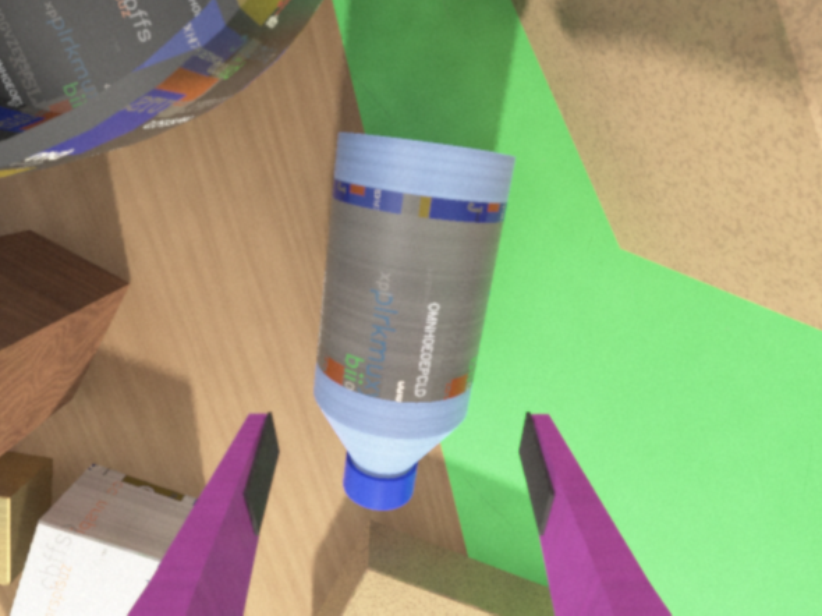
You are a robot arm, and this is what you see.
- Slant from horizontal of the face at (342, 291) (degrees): 48
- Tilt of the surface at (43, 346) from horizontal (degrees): 90
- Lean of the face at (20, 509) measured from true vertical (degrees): 0
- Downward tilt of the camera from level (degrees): 72
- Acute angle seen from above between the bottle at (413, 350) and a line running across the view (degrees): 82
